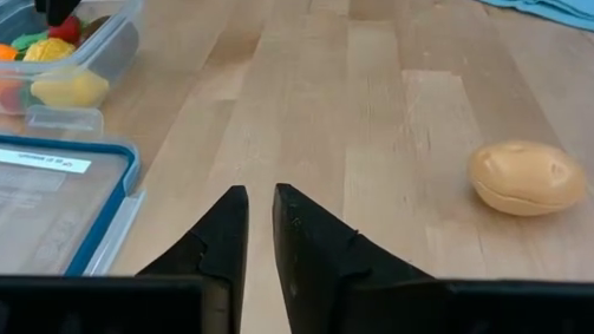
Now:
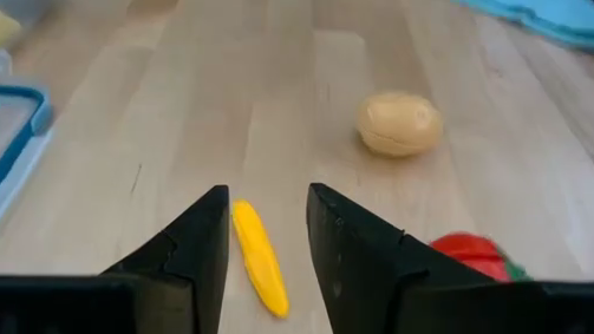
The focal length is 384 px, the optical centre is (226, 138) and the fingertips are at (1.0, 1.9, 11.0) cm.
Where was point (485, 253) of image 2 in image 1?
out of view
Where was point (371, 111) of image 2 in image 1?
[490, 164]
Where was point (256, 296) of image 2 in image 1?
out of view
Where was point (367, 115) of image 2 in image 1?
[485, 168]
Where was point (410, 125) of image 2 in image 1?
[542, 182]
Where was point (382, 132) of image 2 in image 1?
[504, 189]
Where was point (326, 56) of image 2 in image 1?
[420, 98]
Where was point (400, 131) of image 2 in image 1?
[529, 188]
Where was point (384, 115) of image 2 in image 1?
[506, 169]
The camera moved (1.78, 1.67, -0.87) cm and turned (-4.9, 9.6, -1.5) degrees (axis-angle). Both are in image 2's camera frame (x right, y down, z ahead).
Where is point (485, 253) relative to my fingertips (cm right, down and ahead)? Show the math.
Match in image 1: out of view, so can't triangulate
Depth by eye ≈ 17.2 cm
Right of the camera ≈ 11.8 cm
Down from the camera ≈ 5.2 cm
From the fingertips = (right, down, depth) - fingertips = (11.8, 5.2, 17.2) - (1.0, 1.9, 11.0) = (10.8, 3.3, 6.2) cm
Is that point where the fingertips would close? no
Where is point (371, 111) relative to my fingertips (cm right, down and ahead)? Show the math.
Match in image 1: (490, 164)
Lens distortion: small
With the camera's turn undone = (490, 164) rotated by (4.9, -9.6, 1.5) degrees = (404, 136)
Disparity in x = 404 - 371 = 33 px
Pixels from centre = 404 - 226 = 178 px
Depth = (focal length × move right - pixels from centre × move ahead) / disparity = (384 × 1.78 - 178 × (-0.87)) / 33 = (683.52 - (-154.86)) / 33 = 838.38 / 33 = 25.4 cm
Right of the camera = (x - centre x) × depth / focal length = (371 - 226) × 25.4 / 384 = 9.6 cm
Down from the camera = (y - centre y) × depth / focal length = (111 - 138) × 25.4 / 384 = -1.8 cm
From the fingertips = (right, down, depth) - fingertips = (9.6, -1.8, 25.4) - (1.0, 1.9, 11.0) = (8.6, -3.7, 14.4) cm
Is that point where the fingertips would close? no
